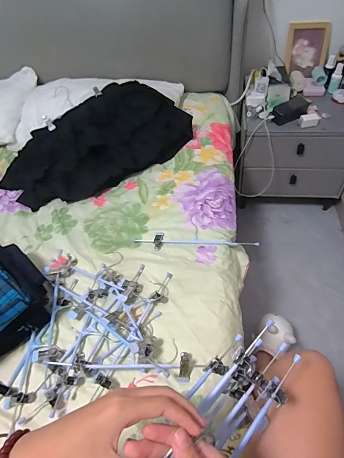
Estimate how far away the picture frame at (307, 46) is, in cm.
115.9
